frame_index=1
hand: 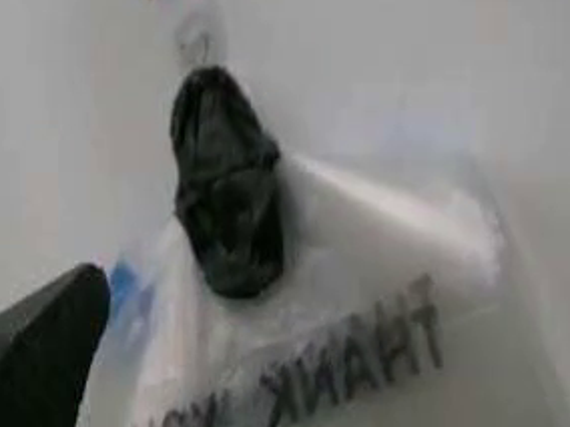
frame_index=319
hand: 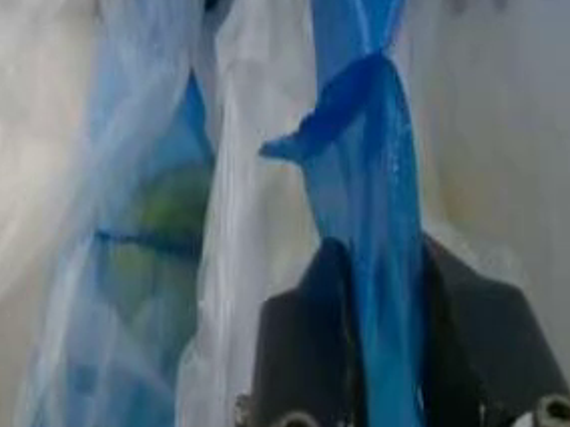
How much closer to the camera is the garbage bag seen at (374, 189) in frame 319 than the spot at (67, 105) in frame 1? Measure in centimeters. 39.2
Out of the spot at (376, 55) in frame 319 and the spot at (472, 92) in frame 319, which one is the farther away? spot at (472, 92) in frame 319
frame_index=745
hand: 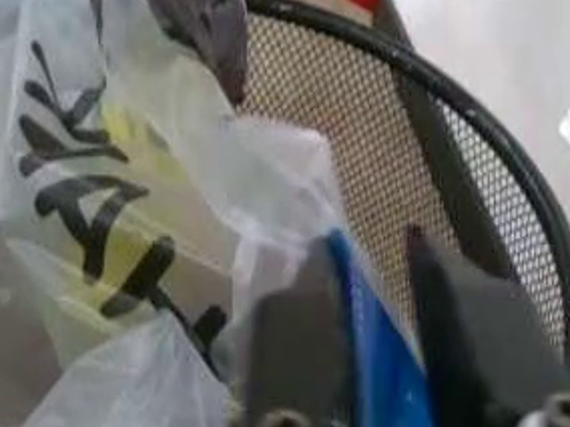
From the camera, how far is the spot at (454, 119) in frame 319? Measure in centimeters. 17.1
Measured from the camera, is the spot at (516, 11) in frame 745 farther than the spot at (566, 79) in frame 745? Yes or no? Yes
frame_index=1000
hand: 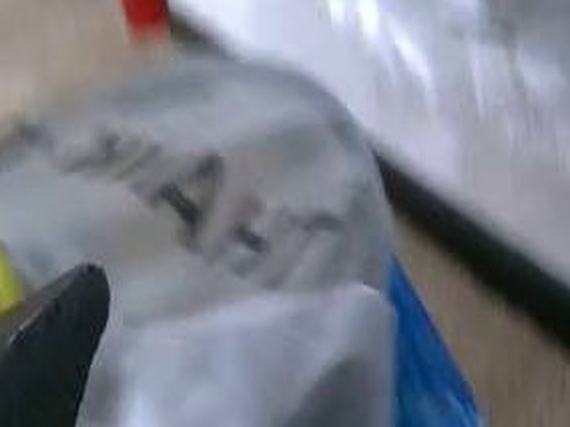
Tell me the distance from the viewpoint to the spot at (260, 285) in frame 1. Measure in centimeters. 43.2
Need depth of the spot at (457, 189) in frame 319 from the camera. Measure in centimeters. 17.2
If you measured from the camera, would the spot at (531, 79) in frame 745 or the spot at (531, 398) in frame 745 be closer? spot at (531, 398) in frame 745
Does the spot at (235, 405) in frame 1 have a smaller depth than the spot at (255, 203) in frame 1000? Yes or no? No
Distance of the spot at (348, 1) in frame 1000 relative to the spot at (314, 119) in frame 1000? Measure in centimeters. 18.8
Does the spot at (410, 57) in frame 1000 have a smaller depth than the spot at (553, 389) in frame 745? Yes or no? No
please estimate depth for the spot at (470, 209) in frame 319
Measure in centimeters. 17.0
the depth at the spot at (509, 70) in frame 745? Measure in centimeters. 60.5
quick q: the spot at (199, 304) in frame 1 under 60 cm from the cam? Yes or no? Yes
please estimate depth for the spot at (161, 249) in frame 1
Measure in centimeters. 46.3
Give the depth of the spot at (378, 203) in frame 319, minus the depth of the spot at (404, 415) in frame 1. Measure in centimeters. -28.2
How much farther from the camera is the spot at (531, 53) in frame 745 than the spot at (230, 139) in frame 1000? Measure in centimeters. 33.0
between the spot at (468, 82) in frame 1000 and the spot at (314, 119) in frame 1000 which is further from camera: spot at (468, 82) in frame 1000
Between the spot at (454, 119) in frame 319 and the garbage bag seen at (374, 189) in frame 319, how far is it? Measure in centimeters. 6.3
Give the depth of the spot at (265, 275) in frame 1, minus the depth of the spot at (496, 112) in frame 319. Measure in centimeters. 26.6
